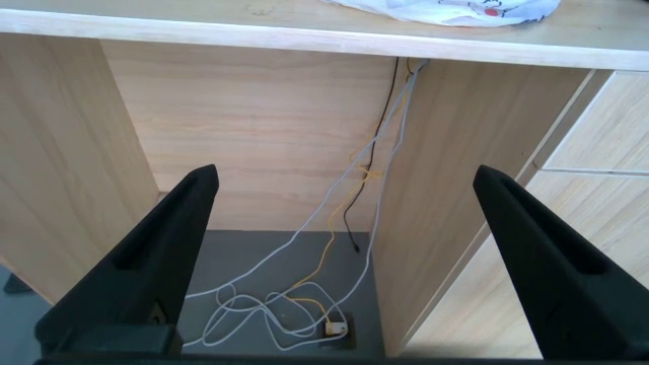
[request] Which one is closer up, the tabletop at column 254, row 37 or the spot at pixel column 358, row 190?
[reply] tabletop at column 254, row 37
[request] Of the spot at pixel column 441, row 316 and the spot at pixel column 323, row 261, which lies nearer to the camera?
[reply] spot at pixel column 441, row 316
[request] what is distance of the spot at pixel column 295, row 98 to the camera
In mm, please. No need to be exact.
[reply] 884
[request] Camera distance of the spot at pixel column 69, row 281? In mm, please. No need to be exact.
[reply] 715
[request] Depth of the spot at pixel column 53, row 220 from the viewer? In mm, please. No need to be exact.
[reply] 654
